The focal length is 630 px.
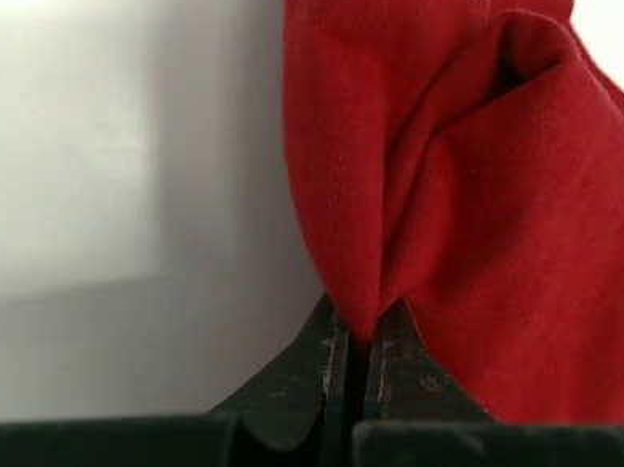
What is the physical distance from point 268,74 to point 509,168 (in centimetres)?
6.2

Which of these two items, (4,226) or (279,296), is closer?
(4,226)

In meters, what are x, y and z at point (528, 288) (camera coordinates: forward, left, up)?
(0.147, -0.053, -0.013)

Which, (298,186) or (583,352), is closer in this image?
(298,186)

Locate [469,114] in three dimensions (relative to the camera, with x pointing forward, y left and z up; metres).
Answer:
(0.144, -0.037, 0.028)

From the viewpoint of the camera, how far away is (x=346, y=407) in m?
0.084

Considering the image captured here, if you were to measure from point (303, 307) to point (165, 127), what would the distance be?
2.27 inches

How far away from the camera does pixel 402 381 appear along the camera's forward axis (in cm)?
8.7

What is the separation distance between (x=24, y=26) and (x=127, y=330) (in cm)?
6.6

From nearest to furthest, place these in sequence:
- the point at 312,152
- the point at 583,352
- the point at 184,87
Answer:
the point at 312,152 → the point at 184,87 → the point at 583,352

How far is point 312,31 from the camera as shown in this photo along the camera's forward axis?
0.126m

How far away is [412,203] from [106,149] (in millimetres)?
67

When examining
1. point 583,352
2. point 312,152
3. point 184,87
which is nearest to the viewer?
point 312,152

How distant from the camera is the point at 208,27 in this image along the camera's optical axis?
145 mm

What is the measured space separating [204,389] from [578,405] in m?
0.103

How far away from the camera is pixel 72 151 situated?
0.444ft

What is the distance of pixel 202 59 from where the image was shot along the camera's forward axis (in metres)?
0.146

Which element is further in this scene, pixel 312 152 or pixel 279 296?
pixel 279 296

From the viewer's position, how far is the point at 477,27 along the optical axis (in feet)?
0.471

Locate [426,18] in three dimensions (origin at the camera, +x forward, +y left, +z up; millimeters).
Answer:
(132, -24, 46)

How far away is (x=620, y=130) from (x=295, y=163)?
3.51 inches

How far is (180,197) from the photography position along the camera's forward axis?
0.484 ft

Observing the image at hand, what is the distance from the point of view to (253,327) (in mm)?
161
